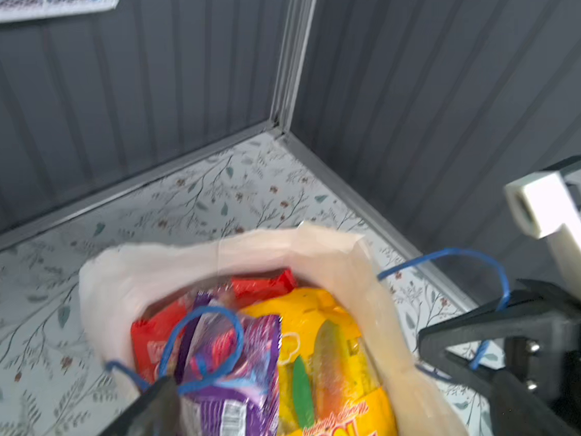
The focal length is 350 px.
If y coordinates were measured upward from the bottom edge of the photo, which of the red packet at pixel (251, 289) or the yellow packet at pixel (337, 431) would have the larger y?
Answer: the red packet
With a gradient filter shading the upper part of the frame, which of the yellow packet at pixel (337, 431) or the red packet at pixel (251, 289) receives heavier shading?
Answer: the red packet
